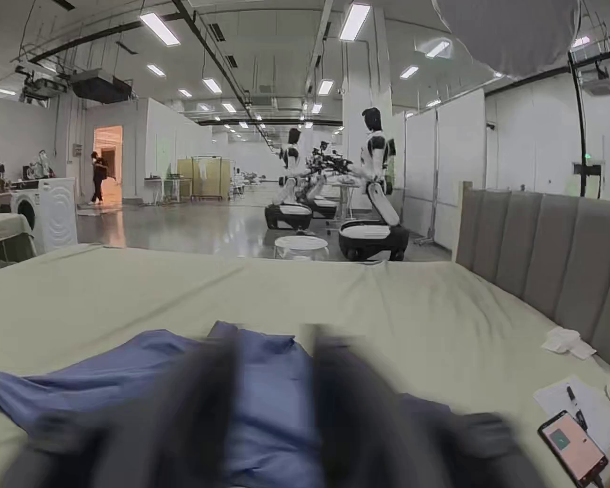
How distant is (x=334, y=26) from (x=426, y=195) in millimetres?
5291

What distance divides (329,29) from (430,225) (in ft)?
18.914

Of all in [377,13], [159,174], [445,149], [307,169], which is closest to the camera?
[445,149]

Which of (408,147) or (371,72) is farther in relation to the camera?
(371,72)

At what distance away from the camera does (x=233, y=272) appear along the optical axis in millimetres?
983

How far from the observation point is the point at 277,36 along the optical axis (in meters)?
5.821

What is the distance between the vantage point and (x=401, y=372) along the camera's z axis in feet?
1.567

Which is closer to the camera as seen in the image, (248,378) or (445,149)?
(248,378)

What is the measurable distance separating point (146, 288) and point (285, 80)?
9.119 m

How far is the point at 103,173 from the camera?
6.151 metres

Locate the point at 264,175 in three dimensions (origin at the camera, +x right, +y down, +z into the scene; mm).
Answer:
(-1201, -2043, 7746)

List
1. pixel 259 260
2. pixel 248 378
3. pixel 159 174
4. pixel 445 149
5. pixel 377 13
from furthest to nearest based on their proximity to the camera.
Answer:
1. pixel 159 174
2. pixel 377 13
3. pixel 445 149
4. pixel 259 260
5. pixel 248 378

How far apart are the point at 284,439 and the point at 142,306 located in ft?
1.783

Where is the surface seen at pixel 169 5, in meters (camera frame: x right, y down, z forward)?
(-2.670, -4.850, 3.463)

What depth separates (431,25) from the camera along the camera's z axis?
499.1 centimetres

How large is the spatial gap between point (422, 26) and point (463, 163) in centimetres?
573.0

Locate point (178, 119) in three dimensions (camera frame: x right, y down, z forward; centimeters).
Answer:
(-392.2, -387.1, 710.1)

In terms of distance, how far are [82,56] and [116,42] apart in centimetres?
114.1

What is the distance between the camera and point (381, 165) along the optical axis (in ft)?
7.978

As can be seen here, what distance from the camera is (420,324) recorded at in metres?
0.654

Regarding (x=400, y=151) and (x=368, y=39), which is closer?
(x=400, y=151)

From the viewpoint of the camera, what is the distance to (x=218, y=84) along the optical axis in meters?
6.781

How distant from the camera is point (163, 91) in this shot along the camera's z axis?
23.589 feet
